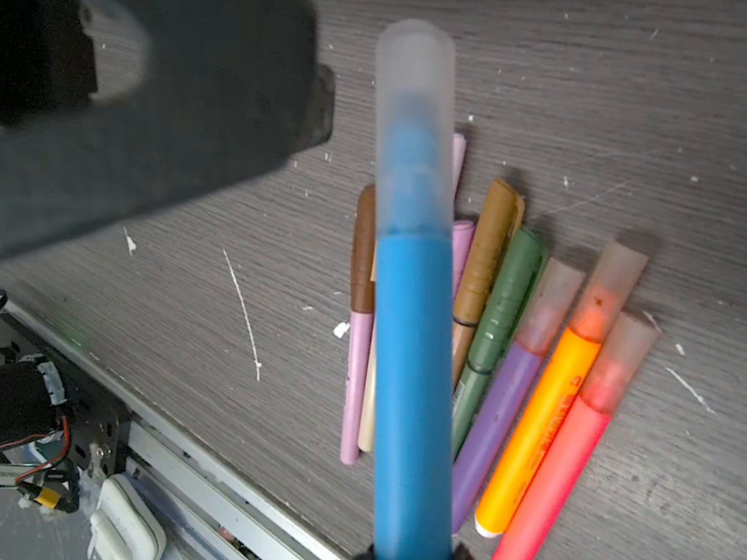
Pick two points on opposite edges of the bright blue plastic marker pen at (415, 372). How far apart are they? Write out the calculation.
Actual span ≈ 1.3 cm
Opposite edges: (377, 372), (450, 372)
Span in the image = 450 - 377 = 73 px
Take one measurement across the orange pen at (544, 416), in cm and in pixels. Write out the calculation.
Actual span ≈ 13.1 cm
Opposite edges: (485, 535), (629, 248)
Span in the image = √((629 - 485)² + (535 - 248)²) = 321 px
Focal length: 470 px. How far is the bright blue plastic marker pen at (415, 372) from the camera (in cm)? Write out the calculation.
Depth = focal length · actual span / span in the image = 470 · 1.3 / 73 = 8.4 cm
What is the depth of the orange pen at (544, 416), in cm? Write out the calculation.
Depth = focal length · actual span / span in the image = 470 · 13.1 / 321 = 19.2 cm
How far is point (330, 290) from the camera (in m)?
0.256
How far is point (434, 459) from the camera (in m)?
0.085
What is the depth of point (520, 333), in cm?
19.6
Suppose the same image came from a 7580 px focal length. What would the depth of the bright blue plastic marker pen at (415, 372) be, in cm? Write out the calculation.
Depth = focal length · actual span / span in the image = 7580 · 1.3 / 73 = 135.0 cm
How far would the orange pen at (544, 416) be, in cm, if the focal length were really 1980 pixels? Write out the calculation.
Depth = focal length · actual span / span in the image = 1980 · 13.1 / 321 = 80.8 cm
